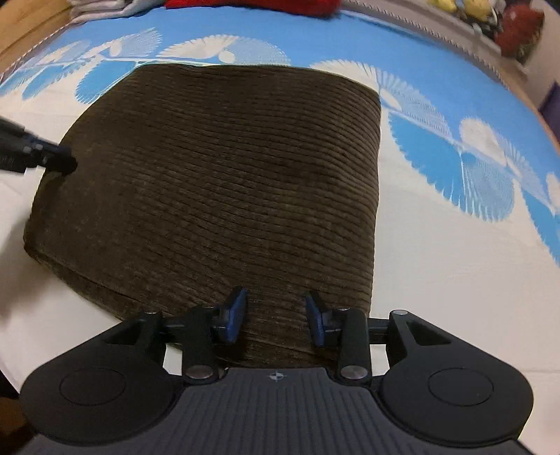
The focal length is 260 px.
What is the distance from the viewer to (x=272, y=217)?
0.194 metres

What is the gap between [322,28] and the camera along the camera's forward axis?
1.819ft

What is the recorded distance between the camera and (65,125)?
0.979 ft

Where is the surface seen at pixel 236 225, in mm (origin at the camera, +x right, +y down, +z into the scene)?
(-30, -8, 189)

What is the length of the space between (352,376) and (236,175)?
0.181 metres

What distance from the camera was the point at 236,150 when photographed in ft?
0.712

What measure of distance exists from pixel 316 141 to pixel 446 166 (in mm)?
249

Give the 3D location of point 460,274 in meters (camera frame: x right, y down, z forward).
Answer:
(0.209, 0.044, 0.246)

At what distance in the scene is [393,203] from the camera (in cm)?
28.0

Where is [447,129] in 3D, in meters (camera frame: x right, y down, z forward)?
(0.314, -0.198, 0.381)

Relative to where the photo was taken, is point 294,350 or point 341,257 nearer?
point 294,350

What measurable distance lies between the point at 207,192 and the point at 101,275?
11.1 cm

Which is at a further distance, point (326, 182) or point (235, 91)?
point (235, 91)

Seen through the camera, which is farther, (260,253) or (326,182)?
(326,182)

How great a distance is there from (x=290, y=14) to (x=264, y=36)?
0.268 metres

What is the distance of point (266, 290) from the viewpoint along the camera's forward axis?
15.9 centimetres

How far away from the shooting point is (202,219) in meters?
0.188

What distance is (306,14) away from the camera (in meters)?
0.605

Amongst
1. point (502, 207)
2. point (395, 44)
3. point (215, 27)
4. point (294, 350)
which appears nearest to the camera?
point (294, 350)

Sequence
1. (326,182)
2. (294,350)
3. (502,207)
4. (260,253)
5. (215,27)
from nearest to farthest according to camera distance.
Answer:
(294,350) → (260,253) → (326,182) → (502,207) → (215,27)

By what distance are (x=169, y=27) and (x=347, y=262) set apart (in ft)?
2.490

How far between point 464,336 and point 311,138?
0.256 m

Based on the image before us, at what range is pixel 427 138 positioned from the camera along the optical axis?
0.354 metres
